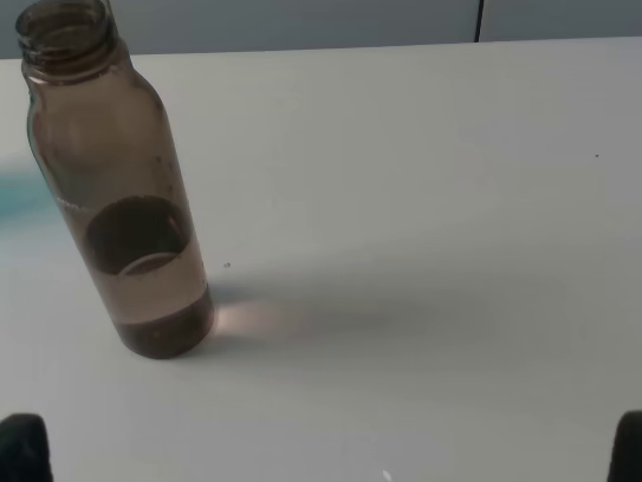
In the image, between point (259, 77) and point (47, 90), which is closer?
point (47, 90)

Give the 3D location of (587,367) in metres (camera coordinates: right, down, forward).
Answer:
(0.148, 0.071, 0.403)

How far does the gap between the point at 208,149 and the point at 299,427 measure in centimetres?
25.3

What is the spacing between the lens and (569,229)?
0.47m

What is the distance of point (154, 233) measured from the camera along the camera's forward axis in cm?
35.2

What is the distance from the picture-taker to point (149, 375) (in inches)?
16.33

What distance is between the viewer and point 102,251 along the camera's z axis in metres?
0.35

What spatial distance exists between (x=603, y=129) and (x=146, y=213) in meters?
0.36

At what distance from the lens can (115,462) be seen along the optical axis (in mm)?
376

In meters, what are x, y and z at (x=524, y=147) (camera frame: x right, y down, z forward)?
(0.148, -0.068, 0.529)

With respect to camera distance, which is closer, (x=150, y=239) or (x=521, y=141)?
(x=150, y=239)

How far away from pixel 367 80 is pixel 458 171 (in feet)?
0.43

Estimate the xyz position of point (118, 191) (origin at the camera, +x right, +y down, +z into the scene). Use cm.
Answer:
(-9.2, -2.2, 32.5)

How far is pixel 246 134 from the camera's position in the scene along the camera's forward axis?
56.2 cm

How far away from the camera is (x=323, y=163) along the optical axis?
20.98 inches

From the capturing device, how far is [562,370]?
15.86 inches

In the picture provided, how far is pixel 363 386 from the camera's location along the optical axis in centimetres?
40.2

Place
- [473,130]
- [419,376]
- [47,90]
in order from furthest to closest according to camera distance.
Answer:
1. [473,130]
2. [419,376]
3. [47,90]

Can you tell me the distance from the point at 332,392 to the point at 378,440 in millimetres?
38

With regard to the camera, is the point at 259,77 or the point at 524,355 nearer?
the point at 524,355

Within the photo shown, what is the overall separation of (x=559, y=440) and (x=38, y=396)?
0.29 metres

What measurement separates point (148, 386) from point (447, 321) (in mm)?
180

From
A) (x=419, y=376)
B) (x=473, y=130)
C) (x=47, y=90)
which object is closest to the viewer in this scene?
(x=47, y=90)
